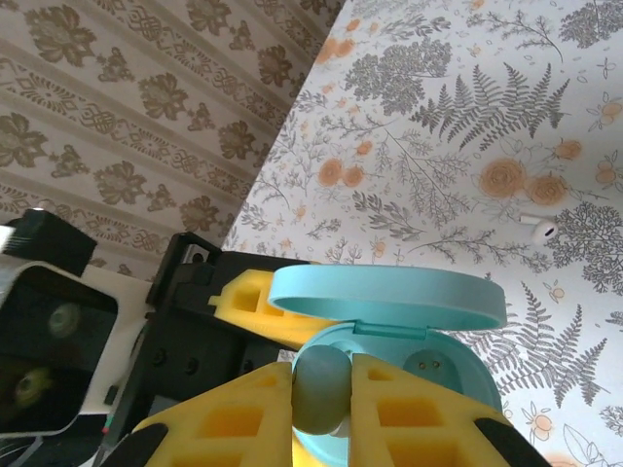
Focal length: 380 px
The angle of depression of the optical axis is 46 degrees.
